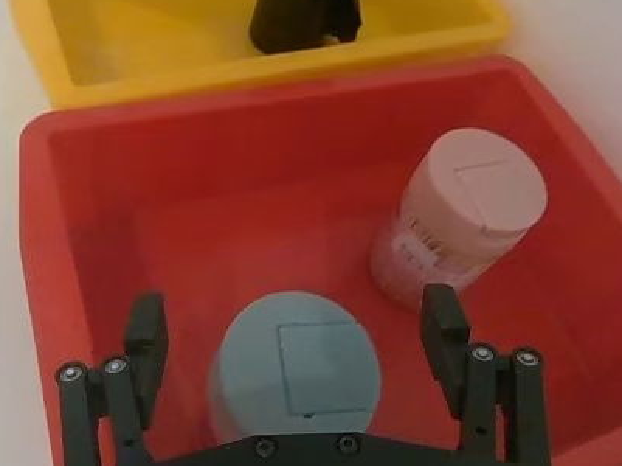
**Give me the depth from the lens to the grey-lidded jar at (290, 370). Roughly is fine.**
18 centimeters

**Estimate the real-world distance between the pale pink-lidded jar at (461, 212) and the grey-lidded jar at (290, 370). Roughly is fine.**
9 centimeters

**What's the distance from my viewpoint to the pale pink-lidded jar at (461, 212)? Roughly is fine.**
23 centimeters

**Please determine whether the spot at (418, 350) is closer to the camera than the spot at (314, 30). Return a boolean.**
true

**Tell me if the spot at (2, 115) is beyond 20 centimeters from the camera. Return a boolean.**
true

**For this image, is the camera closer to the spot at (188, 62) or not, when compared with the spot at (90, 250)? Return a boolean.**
false

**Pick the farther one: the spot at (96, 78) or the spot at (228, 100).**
the spot at (96, 78)

